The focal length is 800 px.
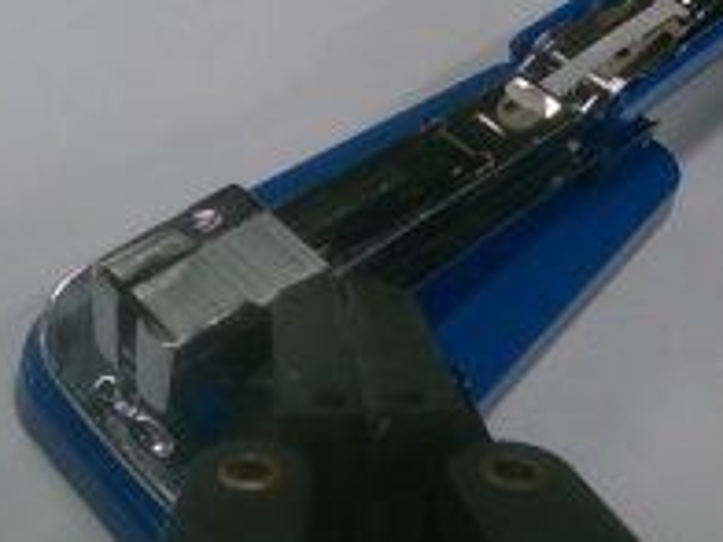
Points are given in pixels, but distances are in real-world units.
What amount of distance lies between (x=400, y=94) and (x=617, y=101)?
0.054 meters

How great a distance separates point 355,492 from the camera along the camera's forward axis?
0.074m

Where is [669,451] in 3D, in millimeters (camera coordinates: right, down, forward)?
(51, 30, 140)

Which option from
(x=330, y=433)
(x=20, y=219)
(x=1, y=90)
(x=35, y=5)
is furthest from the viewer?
(x=35, y=5)

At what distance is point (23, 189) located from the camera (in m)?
0.147

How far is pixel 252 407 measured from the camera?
0.281 ft

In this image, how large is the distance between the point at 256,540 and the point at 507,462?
0.079 feet

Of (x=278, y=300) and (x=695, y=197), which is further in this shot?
(x=695, y=197)

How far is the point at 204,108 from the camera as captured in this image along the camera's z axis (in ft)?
0.567

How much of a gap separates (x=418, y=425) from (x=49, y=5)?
158mm

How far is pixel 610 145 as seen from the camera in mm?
159

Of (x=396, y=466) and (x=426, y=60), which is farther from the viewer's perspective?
(x=426, y=60)

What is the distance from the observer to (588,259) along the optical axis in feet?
0.504

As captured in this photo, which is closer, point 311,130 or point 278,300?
point 278,300

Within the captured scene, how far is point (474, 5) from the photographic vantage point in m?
0.221

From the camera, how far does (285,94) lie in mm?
181

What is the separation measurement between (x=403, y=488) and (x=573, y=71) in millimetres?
102

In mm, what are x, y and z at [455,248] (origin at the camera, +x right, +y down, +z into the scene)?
(14, -3, 128)

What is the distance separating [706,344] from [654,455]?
0.030 metres

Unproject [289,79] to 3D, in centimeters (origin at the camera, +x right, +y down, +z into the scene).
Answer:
(-1.7, -4.4, 18.6)

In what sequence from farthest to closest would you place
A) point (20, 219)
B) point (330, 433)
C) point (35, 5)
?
point (35, 5)
point (20, 219)
point (330, 433)

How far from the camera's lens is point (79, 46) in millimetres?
179

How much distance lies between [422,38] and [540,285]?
8.8cm
